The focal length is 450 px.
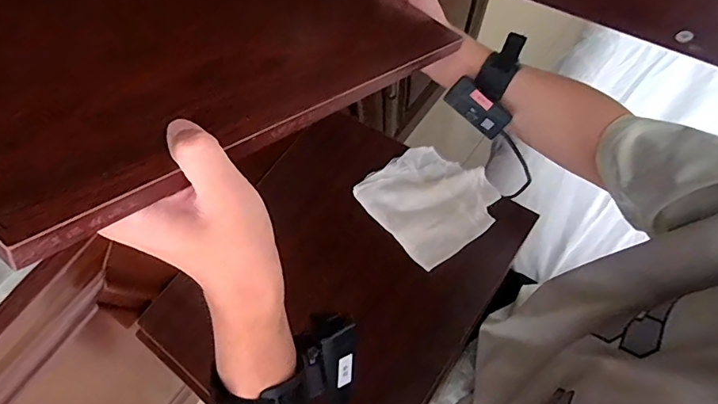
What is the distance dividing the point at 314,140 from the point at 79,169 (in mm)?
449

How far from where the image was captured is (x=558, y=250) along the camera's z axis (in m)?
0.686

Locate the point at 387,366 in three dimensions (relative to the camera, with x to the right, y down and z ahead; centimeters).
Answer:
(3.8, 22.3, 60.7)

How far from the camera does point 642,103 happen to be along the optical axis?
0.774 m

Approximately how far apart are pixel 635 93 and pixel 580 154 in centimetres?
41.2

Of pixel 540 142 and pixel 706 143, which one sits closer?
pixel 706 143

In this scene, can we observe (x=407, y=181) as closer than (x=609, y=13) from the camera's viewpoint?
No

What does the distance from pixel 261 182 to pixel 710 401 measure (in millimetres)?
533

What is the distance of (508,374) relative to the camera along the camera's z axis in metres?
0.480

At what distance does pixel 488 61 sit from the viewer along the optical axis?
0.479m

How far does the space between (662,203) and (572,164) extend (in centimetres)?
12.5

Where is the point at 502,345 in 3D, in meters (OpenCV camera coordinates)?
(0.162, 0.161, 0.500)

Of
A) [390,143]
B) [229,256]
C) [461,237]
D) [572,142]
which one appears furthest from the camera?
[390,143]

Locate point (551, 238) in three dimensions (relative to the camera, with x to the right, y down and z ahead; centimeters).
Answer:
(30.0, 5.7, 68.9)

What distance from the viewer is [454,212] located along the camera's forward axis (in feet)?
1.949

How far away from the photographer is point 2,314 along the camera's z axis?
1.600ft

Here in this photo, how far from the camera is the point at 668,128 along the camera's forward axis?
40.2 cm

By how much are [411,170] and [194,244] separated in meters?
0.437

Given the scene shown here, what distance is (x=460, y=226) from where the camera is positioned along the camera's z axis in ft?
1.925

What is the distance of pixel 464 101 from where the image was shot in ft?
1.549

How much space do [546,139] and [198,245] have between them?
39.2 cm

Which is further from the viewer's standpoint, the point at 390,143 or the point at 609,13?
the point at 390,143

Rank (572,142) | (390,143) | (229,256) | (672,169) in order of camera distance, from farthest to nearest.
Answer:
(390,143) > (572,142) > (672,169) > (229,256)
